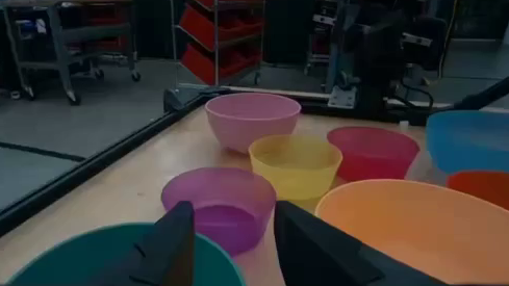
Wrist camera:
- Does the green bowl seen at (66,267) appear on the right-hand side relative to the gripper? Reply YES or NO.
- NO
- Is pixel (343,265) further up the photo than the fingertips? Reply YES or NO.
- NO
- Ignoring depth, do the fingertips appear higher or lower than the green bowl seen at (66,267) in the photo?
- higher
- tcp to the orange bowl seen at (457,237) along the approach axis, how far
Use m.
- about 0.168 meters
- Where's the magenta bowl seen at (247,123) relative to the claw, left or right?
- right
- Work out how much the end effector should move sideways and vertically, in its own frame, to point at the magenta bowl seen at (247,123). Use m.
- 0.046 meters to the right, 0.062 meters down
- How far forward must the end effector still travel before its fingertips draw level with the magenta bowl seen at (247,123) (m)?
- about 0.374 meters
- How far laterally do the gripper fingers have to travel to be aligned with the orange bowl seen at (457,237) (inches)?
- 8.7 inches to the right
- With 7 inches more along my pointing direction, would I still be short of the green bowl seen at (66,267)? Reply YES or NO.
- NO
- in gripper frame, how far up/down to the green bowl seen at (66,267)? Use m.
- 0.102 meters down
